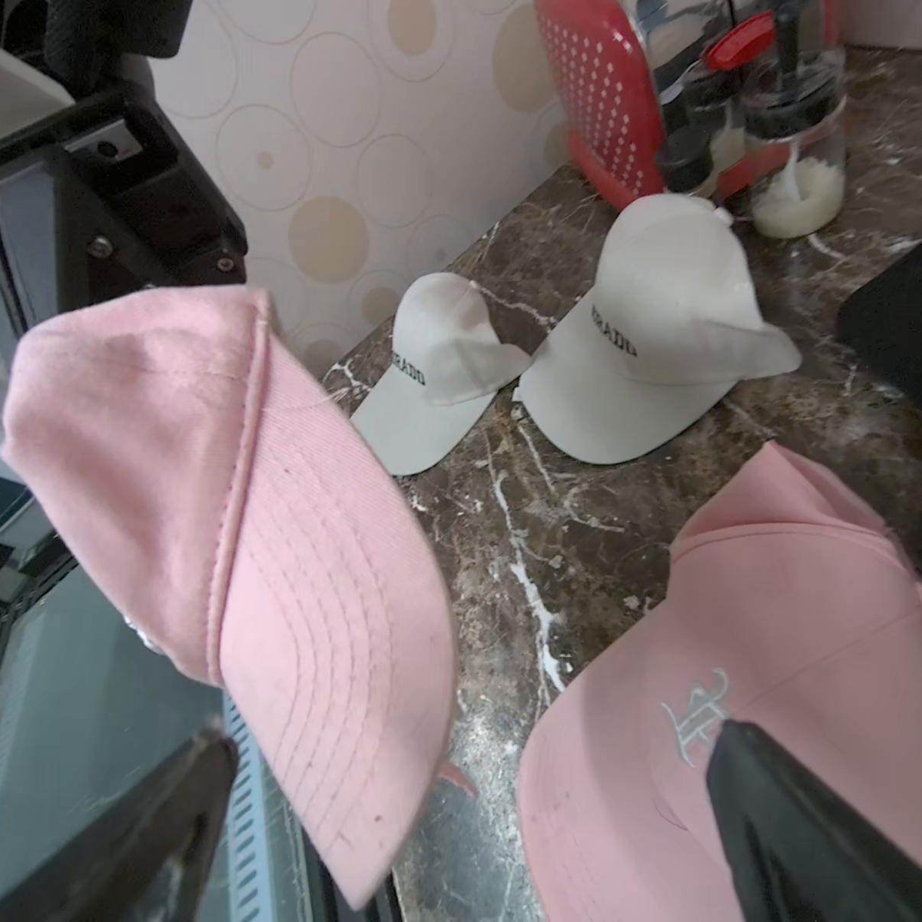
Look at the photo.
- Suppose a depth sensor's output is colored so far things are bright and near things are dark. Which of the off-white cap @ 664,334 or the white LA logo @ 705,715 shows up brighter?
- The off-white cap
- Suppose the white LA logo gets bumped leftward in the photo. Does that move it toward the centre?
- Yes
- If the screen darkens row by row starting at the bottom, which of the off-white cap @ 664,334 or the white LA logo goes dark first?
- The white LA logo
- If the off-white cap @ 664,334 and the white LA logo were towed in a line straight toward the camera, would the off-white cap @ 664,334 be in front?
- No
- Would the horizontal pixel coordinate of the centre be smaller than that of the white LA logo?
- Yes
